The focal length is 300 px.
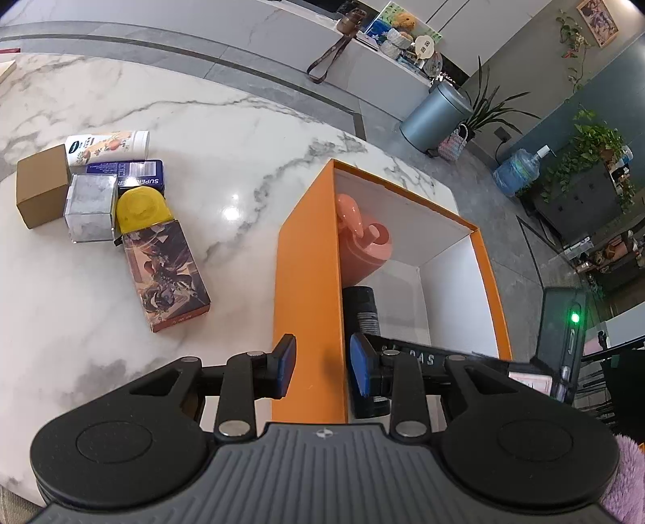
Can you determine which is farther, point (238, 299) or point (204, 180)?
point (204, 180)

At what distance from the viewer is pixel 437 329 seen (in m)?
0.369

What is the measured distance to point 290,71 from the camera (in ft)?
4.436

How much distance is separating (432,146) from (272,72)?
3.239 feet

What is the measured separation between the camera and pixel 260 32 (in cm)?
116.4

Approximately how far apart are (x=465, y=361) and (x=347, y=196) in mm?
190

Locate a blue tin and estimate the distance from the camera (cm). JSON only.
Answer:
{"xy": [133, 175], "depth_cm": 25.6}

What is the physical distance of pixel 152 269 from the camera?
0.223 m

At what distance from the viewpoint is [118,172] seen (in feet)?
0.813

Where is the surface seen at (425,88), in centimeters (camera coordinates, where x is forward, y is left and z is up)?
(145.1, -58.9, 105.1)

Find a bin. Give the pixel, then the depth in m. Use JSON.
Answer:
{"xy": [437, 111], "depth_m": 1.388}

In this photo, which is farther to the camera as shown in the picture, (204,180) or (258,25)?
(258,25)

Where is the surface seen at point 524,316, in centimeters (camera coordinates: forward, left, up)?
(144.8, -116.0, -27.2)

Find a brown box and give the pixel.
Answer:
[42, 190]

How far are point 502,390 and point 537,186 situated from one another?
2949 millimetres

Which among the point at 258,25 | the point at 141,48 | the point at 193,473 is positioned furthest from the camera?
the point at 258,25

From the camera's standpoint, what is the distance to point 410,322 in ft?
1.222

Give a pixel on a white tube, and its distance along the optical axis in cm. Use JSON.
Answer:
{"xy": [107, 147], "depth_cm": 24.1}

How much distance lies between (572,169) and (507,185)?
70.0 cm

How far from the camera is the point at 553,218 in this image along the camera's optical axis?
7.636 ft

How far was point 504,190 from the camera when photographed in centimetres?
214.5

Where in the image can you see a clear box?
(91,206)

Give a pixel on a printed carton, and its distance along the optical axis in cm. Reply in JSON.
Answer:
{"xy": [165, 274], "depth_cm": 22.8}
